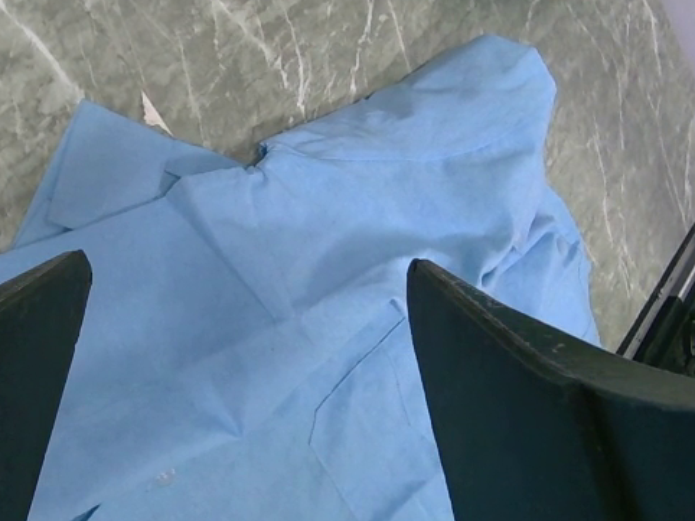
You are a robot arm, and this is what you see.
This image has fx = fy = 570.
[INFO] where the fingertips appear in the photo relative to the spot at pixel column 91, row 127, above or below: below
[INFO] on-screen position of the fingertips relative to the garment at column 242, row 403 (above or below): above
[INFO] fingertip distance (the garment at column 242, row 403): 0.17 metres
